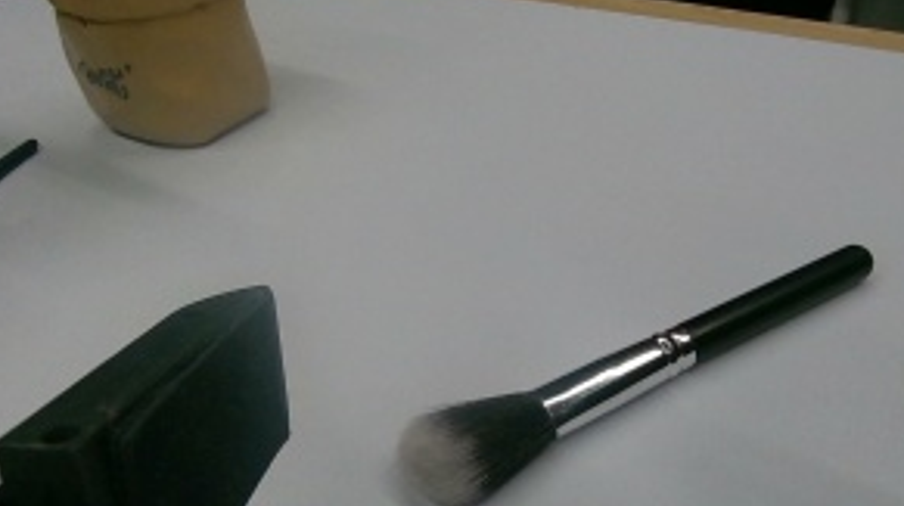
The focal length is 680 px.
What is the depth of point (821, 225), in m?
0.238
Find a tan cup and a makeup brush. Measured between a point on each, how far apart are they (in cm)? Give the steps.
Tan cup: pixel (163, 54), depth ≈ 27.6 cm
Makeup brush: pixel (473, 442), depth ≈ 15.2 cm
Offset across the image ≈ 19.2 cm
Depth offset = 27.6 − 15.2 = 12.4 cm
Straight-line distance = √(offset across the image² + depth offset²) = √(19.2² + 12.4²) = 22.9 cm
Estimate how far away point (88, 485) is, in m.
0.056
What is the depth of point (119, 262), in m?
0.239
